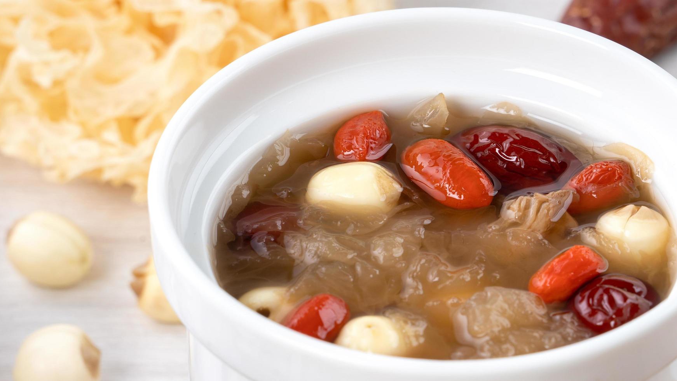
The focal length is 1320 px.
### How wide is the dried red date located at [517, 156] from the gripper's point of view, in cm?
I'd estimate 1.2cm.

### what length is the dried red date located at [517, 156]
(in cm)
I'd say 2.4cm.

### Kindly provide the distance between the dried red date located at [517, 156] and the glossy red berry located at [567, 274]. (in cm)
Just about 3.4cm.

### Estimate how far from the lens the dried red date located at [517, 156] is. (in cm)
Around 25.2cm.

